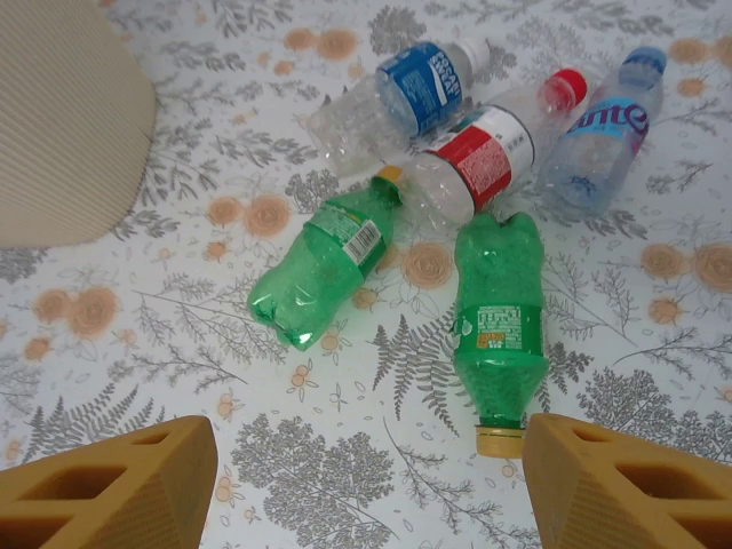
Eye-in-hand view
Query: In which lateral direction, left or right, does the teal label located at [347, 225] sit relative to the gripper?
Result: My answer: left.
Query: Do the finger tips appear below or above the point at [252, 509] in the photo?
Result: In the photo, the finger tips are above the point at [252, 509].
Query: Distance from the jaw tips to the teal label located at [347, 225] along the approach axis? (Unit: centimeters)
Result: Still 23.1 cm.
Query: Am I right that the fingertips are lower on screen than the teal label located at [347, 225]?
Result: Yes.
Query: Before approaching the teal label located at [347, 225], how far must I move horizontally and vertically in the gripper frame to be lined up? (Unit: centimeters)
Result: You'd move 1.5 cm to the left and 3.8 cm down.
